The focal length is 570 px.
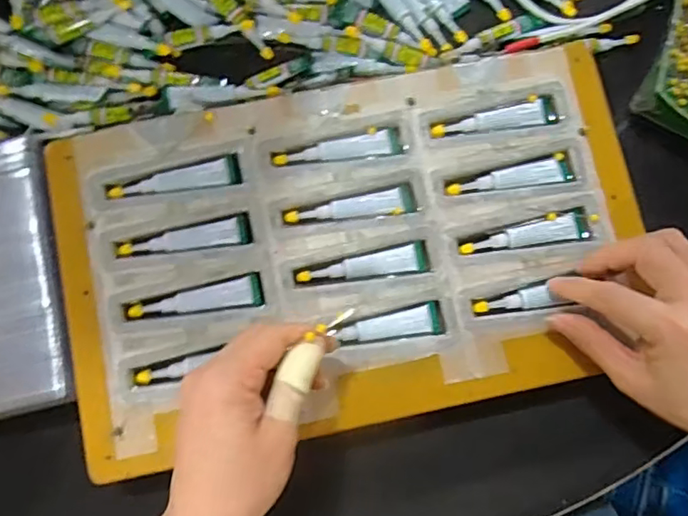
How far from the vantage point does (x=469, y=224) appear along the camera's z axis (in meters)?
0.387

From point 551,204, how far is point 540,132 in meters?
0.053

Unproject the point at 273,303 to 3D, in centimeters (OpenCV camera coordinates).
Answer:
(-4.6, 3.0, 37.4)

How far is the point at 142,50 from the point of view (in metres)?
0.435

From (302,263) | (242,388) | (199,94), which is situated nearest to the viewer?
(242,388)

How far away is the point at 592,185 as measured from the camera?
0.394 metres

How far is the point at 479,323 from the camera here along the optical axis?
37.4cm

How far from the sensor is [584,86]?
0.407 metres

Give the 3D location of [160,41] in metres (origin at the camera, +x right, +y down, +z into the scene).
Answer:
(-0.140, -0.164, 0.434)

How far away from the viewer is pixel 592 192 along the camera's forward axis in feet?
1.287

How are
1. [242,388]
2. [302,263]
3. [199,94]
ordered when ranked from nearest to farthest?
[242,388] → [302,263] → [199,94]

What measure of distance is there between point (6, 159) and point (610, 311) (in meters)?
0.416

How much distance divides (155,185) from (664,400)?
0.342m

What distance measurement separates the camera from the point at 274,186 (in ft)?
1.276

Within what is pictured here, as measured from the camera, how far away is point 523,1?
457mm

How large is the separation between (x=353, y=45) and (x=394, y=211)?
0.468 ft

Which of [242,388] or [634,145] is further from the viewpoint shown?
[634,145]

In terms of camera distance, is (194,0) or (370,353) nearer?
(370,353)

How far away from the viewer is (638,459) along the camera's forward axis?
0.410m

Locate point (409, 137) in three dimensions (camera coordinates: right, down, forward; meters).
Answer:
(0.045, -0.084, 0.396)

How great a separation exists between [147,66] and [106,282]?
171mm

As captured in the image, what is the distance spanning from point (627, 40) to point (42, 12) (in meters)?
0.448

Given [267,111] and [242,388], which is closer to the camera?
[242,388]
